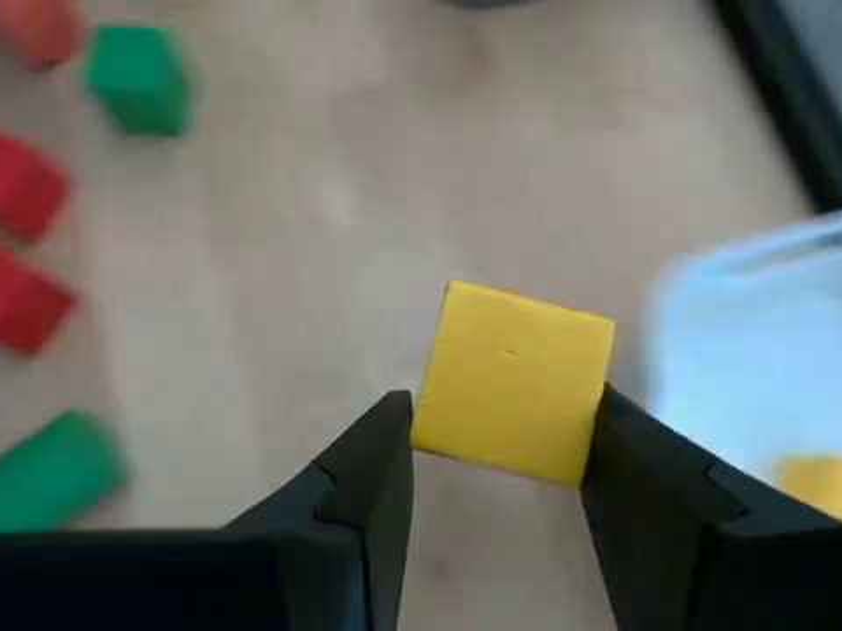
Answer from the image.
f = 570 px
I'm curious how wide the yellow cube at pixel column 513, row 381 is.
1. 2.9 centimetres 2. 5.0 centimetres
1
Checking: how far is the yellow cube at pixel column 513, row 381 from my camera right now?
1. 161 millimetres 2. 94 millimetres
2
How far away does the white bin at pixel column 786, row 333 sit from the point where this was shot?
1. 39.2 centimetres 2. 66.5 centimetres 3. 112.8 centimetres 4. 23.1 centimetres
4
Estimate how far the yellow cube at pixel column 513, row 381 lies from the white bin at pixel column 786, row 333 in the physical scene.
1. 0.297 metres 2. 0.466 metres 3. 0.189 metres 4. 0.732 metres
3
